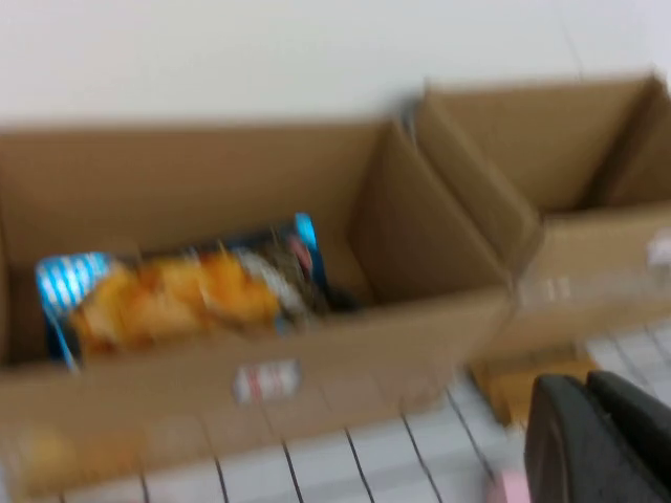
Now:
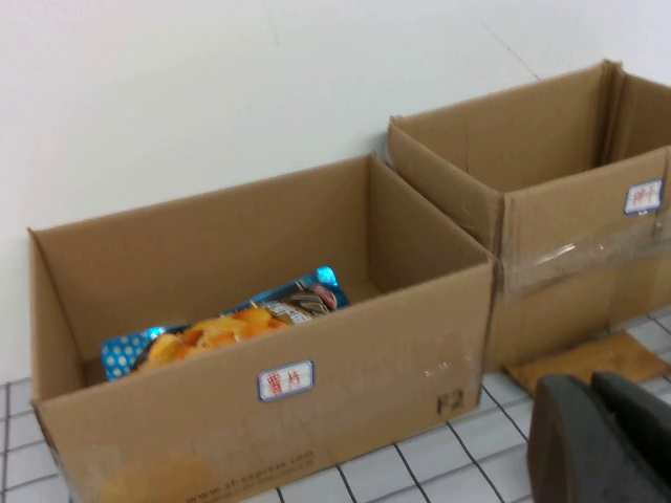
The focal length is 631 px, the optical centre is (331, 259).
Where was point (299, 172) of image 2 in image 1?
[303, 116]
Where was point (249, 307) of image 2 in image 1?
[216, 250]
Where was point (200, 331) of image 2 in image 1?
[160, 274]
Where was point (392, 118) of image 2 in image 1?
[427, 82]
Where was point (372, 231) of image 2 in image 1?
[362, 194]
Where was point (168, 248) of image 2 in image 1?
[133, 170]
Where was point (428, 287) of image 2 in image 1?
[440, 314]
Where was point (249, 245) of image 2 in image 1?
[226, 183]
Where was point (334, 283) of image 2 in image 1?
[313, 242]
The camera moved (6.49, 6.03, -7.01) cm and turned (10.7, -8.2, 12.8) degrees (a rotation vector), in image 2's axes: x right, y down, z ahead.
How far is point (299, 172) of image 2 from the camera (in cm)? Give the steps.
Same point in image 1: (303, 116)
Lens distortion: small
Corrected for the turn = (303, 116) rotated by (-10.7, 8.2, -12.8) degrees = (375, 235)
Shift in x = 375 − 299 = 76 px
Pixels from centre = 375 − 331 = 44 px
Depth = (focal length × move right − pixels from centre × move ahead) / shift = (631 × 6.49 − 44 × (-7.01)) / 76 = (4095.19 − (-308.44)) / 76 = 4403.63 / 76 = 57.9 cm
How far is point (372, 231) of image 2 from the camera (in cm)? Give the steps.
Same point in image 1: (362, 194)
Lens distortion: small
Corrected for the turn = (362, 194) rotated by (-10.7, 8.2, -12.8) degrees = (451, 296)
Shift in x = 451 − 372 = 79 px
Pixels from centre = 451 − 331 = 120 px
Depth = (focal length × move right − pixels from centre × move ahead) / shift = (631 × 6.49 − 120 × (-7.01)) / 79 = (4095.19 − (-841.2)) / 79 = 4936.39 / 79 = 62.5 cm
